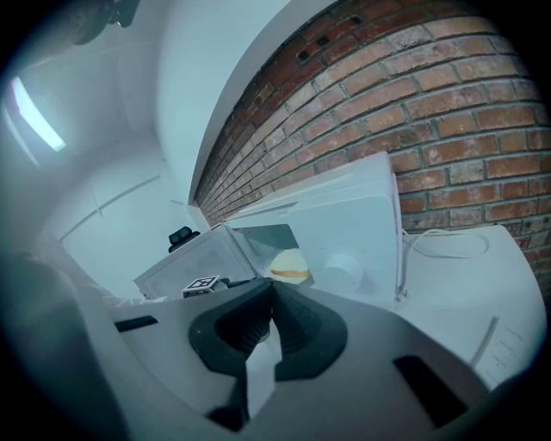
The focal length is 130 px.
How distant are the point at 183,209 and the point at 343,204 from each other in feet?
8.17

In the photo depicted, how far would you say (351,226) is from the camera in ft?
0.30

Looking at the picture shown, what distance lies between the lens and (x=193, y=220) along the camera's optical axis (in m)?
2.02

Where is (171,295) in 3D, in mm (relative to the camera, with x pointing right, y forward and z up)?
(-316, 296, -232)

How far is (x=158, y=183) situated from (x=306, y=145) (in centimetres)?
247.9

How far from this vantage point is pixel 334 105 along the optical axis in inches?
10.84

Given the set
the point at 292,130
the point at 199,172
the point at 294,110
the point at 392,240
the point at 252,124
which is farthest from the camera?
the point at 199,172

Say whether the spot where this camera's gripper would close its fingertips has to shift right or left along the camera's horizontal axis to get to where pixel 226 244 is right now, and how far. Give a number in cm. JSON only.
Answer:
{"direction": "left", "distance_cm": 15.9}

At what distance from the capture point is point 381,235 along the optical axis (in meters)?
0.08

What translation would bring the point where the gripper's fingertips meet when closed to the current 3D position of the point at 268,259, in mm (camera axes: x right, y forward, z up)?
(-24, 376, -105)

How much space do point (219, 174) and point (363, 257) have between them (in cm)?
104.6

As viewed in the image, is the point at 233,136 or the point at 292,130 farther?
the point at 233,136

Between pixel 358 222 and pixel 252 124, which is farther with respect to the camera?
pixel 252 124

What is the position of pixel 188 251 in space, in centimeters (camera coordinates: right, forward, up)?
(-26.7, 34.8, -10.3)

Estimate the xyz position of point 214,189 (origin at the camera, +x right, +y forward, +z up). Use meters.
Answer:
(-0.577, 1.139, 0.267)

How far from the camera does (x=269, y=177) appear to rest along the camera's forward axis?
0.59 m

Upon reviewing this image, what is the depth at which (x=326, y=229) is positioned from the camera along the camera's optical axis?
11.1 centimetres

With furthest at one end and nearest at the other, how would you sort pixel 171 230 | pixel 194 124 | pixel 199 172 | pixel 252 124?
pixel 171 230, pixel 199 172, pixel 194 124, pixel 252 124

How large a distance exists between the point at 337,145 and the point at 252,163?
1.377 ft

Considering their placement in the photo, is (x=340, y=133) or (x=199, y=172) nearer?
(x=340, y=133)

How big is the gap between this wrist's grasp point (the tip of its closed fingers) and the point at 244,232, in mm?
367

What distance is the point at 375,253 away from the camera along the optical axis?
8.6 cm

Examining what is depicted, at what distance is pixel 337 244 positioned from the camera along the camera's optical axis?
0.11m

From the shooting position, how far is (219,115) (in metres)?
0.46

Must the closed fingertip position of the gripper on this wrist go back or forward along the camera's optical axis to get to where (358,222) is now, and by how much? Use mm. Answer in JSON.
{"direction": "back", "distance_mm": 19}

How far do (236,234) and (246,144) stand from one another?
1.457 ft

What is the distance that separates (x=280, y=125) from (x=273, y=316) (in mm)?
536
